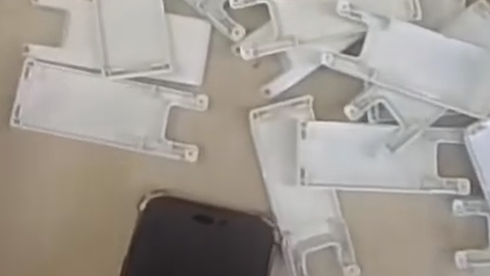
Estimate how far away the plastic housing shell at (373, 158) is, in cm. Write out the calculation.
Edges: (297, 170), (468, 180)
Physical span ≈ 10.0 cm
Span in the image = sqrt((468 - 297)^2 + (180 - 170)^2) = 171 px
Focal length ≈ 750 px
Depth = focal length * physical span / span in the image = 750 * 10.0 / 171 = 43.9 cm
